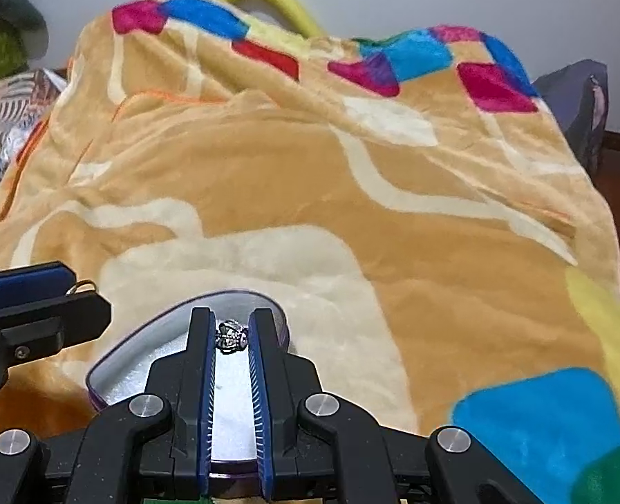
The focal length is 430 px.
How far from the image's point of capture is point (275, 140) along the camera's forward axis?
12.51 inches

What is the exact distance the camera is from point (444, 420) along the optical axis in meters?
0.188

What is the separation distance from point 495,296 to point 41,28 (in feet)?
6.075

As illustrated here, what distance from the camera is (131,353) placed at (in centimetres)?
18.5

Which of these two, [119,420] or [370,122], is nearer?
[119,420]

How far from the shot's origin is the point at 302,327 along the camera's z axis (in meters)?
0.232

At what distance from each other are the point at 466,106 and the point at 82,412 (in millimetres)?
579

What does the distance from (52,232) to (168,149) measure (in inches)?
4.45

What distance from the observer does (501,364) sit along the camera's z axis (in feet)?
0.677

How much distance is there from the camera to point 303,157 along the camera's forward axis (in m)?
0.308

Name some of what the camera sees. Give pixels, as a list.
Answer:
- small silver crown-shaped ring (232, 336)

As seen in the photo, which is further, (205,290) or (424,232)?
(424,232)

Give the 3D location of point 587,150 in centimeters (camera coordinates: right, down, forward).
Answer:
(88.3, -28.2, 109.7)

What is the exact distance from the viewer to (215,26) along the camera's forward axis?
0.583 metres

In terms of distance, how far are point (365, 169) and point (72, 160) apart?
1.194ft

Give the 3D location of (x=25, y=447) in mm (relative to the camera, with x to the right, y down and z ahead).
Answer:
(-47, 36, 57)

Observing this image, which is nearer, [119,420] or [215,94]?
[119,420]

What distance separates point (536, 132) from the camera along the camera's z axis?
515 millimetres
